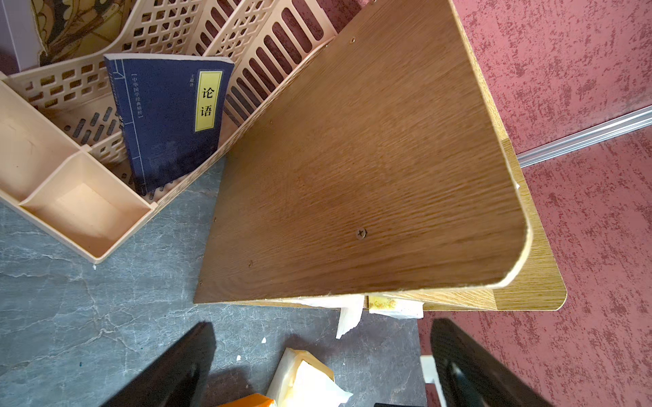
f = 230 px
Along the camera's viewing axis, the spot at 175,93 is 27.6 centimeters out.
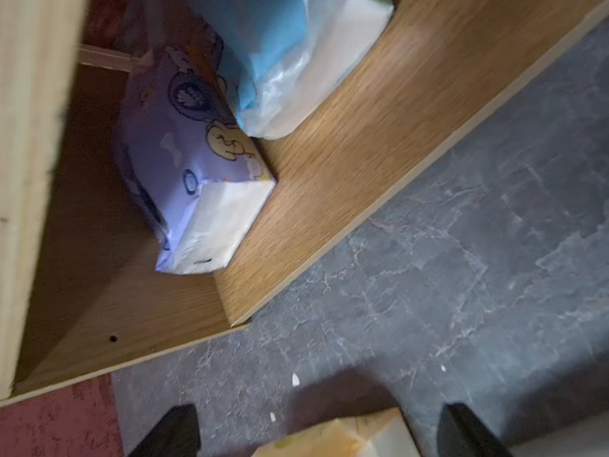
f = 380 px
Along the camera's viewing axis, the spot at 290,345 is 28.8 centimeters out.
